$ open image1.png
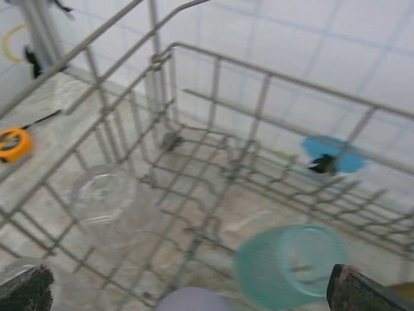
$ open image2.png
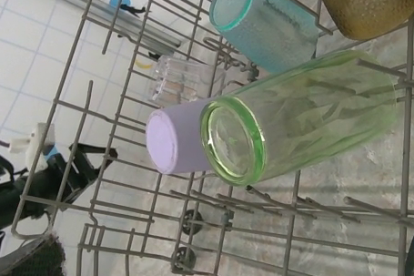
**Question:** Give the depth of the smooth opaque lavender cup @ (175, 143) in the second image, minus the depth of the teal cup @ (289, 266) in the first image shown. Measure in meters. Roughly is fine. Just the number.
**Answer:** 0.10

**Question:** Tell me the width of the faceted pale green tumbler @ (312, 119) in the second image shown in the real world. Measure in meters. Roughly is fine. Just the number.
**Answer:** 0.07

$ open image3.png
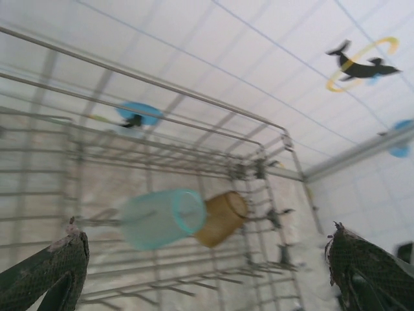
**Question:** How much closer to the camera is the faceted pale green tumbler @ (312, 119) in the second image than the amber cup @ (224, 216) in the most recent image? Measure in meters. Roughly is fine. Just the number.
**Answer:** 0.14

